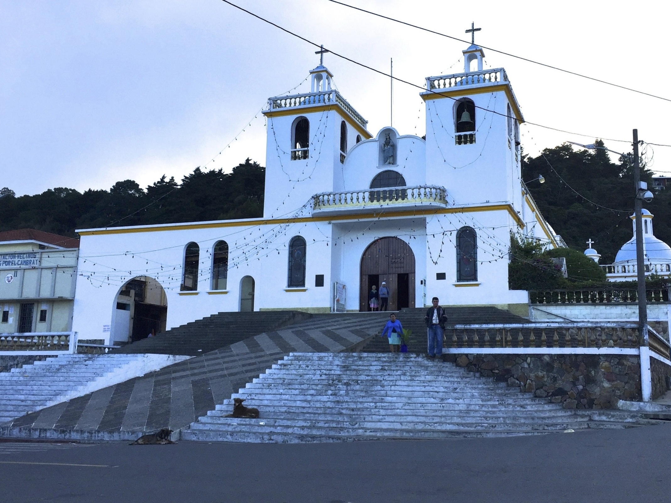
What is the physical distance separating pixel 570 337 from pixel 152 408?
7.96 meters

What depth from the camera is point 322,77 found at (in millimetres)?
27573

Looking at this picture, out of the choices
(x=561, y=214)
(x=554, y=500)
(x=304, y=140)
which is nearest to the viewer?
(x=554, y=500)

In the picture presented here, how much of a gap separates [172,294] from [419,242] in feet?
31.8

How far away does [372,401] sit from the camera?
478 inches

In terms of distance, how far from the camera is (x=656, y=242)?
42056mm

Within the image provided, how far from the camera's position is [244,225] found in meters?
26.4

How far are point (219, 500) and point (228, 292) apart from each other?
2034 centimetres

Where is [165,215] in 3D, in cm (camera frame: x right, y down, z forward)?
(-1164, -248, 4708)

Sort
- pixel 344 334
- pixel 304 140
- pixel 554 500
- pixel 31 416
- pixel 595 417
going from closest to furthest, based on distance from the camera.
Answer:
pixel 554 500, pixel 595 417, pixel 31 416, pixel 344 334, pixel 304 140

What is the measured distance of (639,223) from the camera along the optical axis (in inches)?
568

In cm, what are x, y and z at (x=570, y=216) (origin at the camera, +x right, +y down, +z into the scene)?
(1835, -276, 5324)

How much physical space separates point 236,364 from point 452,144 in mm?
12694

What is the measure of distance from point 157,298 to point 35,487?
2818 cm

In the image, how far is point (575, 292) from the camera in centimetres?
2198

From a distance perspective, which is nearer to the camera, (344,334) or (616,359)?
(616,359)

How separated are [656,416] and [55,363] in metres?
15.3

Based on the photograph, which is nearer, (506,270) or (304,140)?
(506,270)

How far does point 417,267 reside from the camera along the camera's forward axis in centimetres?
2472

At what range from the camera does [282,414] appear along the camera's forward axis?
11.9 m

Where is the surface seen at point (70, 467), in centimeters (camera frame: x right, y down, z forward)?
(-289, 235, 750)

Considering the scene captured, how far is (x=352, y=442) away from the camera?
386 inches

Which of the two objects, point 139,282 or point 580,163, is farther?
point 580,163
